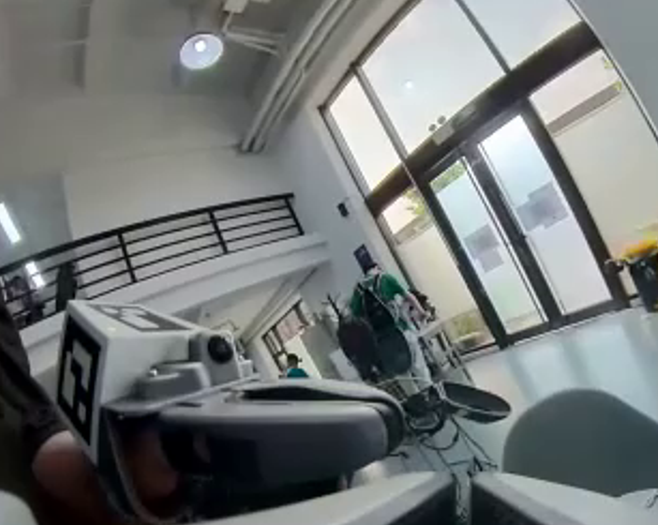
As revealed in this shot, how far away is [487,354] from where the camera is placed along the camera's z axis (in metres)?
3.570

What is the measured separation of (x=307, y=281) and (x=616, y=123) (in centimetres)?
483.9

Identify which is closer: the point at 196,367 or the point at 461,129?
the point at 196,367

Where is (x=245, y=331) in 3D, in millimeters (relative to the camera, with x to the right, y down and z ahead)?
(-1742, 1350, 6874)

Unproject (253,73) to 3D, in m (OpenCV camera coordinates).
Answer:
(-1.339, -2.979, 5.250)

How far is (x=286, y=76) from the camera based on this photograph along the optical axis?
4.556 m

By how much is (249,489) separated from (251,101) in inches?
239.89

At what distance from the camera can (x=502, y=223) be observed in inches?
125.15

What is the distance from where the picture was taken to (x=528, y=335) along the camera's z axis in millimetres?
3173

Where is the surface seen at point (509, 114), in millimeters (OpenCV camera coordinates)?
(1711, -1616, 2901)

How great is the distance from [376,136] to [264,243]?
216.3 cm

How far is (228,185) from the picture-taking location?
5.167 meters

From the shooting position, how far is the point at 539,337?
3.043 m

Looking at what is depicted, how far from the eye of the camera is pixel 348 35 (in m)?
3.999

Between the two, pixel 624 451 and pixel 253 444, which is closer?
pixel 253 444

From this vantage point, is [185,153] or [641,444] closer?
[641,444]

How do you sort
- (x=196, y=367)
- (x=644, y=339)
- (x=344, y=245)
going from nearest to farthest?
(x=196, y=367) < (x=644, y=339) < (x=344, y=245)

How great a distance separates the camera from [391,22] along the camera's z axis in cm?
381.4

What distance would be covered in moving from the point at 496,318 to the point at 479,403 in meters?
2.343

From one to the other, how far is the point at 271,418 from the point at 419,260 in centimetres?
423.0

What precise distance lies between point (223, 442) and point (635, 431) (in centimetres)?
66.0

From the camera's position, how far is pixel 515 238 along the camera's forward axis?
10.125 ft

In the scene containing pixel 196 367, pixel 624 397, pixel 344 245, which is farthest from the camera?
pixel 344 245
